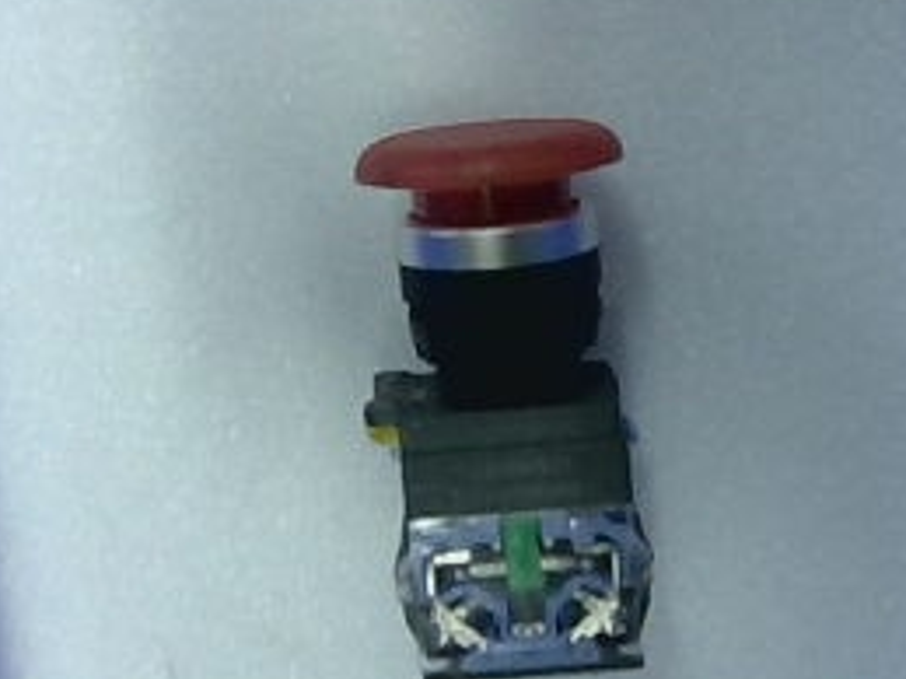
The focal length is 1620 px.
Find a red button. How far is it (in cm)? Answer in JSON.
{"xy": [484, 169], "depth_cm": 22.0}
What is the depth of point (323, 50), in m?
0.26
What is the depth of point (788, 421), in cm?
26.5
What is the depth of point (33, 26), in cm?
25.4
